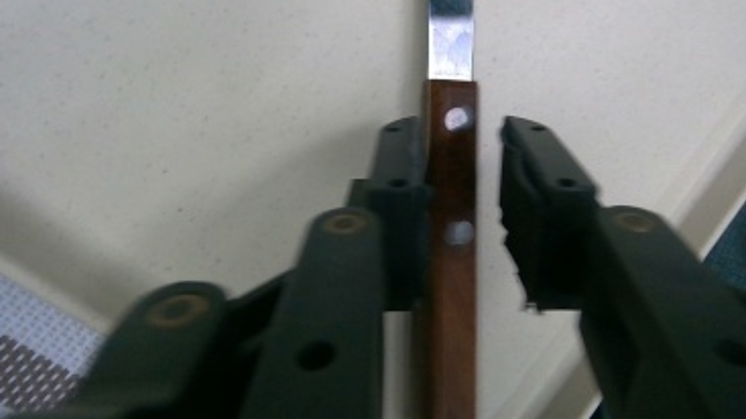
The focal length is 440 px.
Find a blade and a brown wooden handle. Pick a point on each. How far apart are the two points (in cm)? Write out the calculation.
Blade: pixel (458, 35), depth: about 11.1 cm
Brown wooden handle: pixel (450, 96), depth: about 10.0 cm
Difference across the image: about 1.7 cm
Depth difference = 11.1 - 10.0 = 1.1 cm
Straight-line distance = sqrt(difference across the image^2 + depth difference^2) = sqrt(1.7^2 + 1.1^2) = 2.0 cm
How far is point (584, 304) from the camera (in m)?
0.078
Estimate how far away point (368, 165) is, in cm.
10.9
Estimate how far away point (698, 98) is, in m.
0.147
